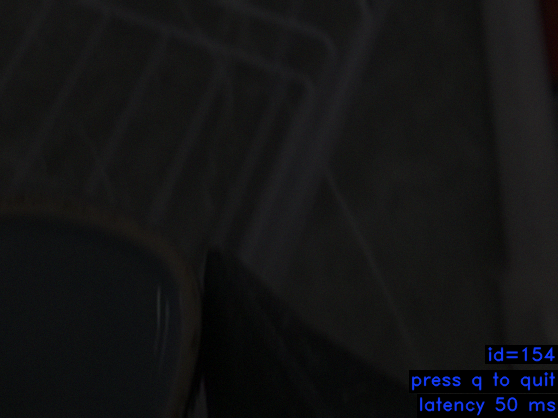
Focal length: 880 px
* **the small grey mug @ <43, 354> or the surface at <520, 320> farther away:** The surface at <520, 320>
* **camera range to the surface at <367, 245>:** 412 mm
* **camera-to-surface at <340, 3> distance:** 467 mm
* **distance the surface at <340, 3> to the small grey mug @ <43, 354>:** 374 mm
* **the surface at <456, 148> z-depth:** 440 mm
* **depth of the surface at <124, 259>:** 128 mm
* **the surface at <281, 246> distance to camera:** 398 mm
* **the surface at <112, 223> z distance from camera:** 128 mm
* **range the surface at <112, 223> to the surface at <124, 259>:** 6 mm
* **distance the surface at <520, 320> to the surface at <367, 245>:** 70 mm
